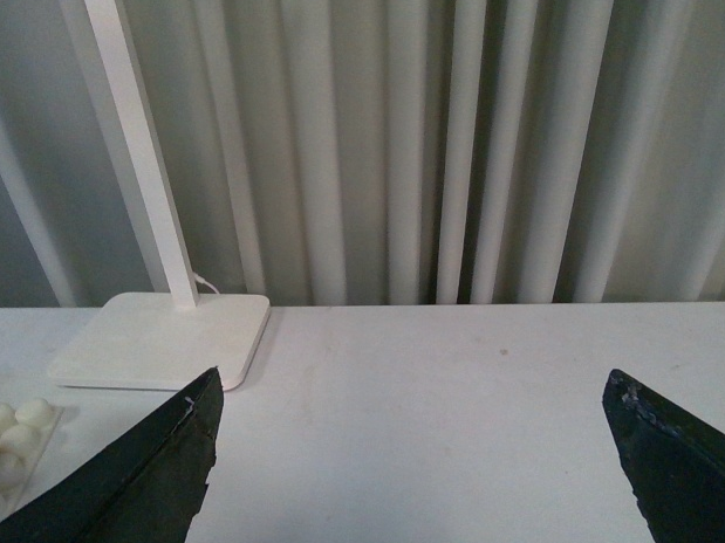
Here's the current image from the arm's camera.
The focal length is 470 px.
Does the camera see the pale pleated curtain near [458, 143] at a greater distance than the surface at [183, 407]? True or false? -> true
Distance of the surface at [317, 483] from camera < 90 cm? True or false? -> true
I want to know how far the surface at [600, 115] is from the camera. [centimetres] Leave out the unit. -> 52.0
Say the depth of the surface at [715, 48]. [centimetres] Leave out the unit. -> 48.9
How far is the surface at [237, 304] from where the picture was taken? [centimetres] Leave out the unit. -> 58.0
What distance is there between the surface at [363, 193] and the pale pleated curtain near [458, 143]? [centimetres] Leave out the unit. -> 13.4
